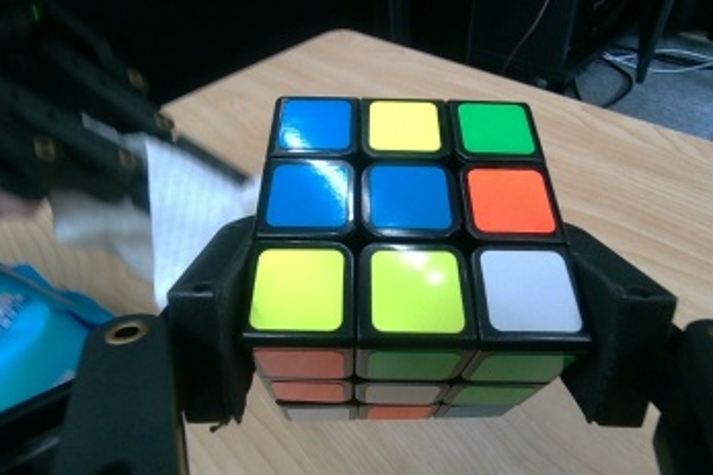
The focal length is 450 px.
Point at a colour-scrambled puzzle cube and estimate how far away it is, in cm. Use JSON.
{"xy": [416, 323], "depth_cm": 6.3}
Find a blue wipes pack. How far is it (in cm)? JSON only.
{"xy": [3, 325], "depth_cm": 18.0}
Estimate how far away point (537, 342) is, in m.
0.06
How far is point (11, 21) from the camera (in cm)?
13.8
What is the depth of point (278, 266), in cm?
6.8
